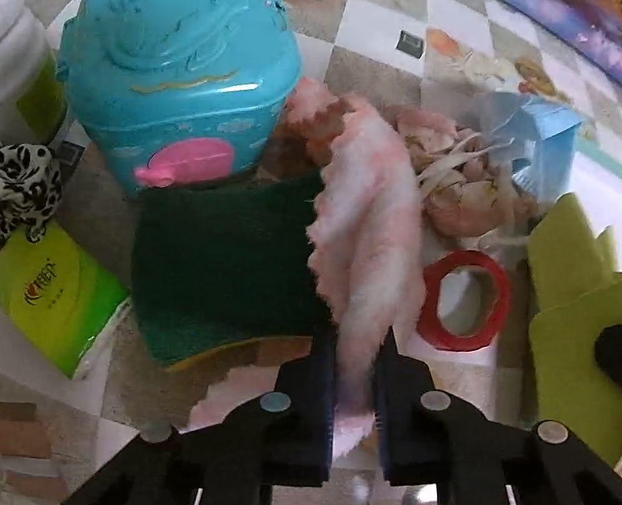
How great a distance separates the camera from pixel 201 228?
0.489ft

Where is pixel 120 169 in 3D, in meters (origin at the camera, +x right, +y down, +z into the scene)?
(-0.075, -0.031, 0.134)

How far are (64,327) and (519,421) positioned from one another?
0.790 feet

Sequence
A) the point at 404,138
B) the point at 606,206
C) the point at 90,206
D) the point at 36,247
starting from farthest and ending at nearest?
the point at 606,206
the point at 404,138
the point at 90,206
the point at 36,247

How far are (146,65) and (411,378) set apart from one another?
4.55 inches

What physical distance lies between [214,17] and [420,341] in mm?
173

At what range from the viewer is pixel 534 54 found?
0.289 metres

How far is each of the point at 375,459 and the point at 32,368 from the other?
0.171 metres

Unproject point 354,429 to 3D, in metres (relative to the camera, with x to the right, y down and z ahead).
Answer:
(0.012, 0.053, 0.106)

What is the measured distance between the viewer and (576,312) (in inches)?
5.09

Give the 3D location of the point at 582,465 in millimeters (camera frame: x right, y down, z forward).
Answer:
(50, 42, 51)

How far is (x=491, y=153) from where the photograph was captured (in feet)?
0.611

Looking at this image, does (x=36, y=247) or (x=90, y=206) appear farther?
(x=90, y=206)

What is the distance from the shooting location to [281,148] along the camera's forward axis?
0.653 ft

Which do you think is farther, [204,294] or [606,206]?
[606,206]

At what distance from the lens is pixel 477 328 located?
19.1cm

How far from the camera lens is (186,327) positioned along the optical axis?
0.454 feet

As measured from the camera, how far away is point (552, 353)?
0.141m

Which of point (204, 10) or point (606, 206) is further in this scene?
point (606, 206)

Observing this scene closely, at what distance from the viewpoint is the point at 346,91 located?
219 millimetres

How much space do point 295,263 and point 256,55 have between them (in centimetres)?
8.0

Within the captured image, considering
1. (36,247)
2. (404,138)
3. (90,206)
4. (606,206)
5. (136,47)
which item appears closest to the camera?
(136,47)

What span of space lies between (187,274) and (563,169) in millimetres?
199
